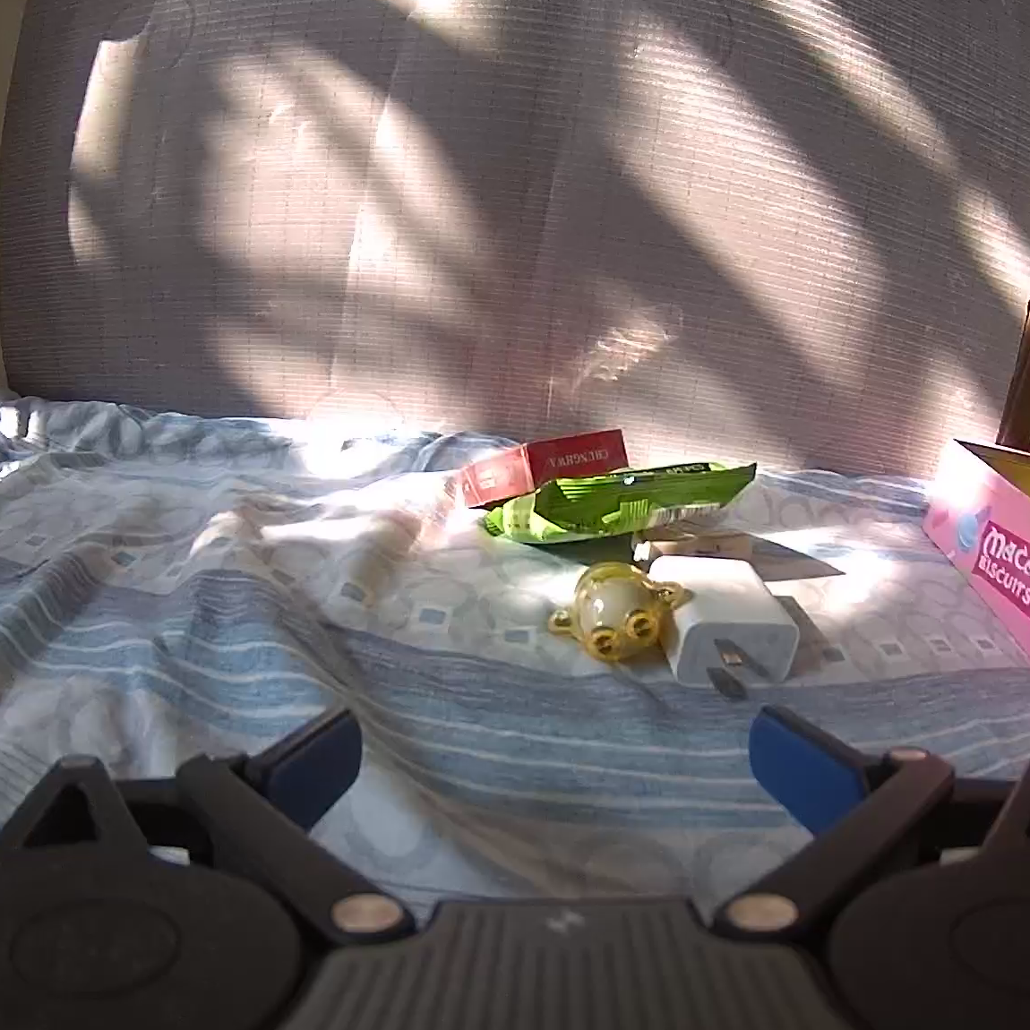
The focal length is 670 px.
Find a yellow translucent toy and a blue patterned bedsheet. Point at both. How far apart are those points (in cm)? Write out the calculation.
Yellow translucent toy: at (620, 613), depth: about 24.1 cm
Blue patterned bedsheet: at (133, 587), depth: about 25.3 cm
Gap across the image: about 21.2 cm
Depth gap = 25.3 - 24.1 = 1.2 cm
Total distance = sqrt(gap across the image^2 + depth gap^2) = sqrt(21.2^2 + 1.2^2) = 21.2 cm
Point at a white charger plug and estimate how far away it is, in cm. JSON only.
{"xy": [729, 624], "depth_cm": 23.9}
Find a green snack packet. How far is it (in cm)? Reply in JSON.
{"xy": [630, 499], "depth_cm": 26.1}
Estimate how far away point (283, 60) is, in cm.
30.3
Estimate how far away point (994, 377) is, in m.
0.420
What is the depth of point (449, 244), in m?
0.376
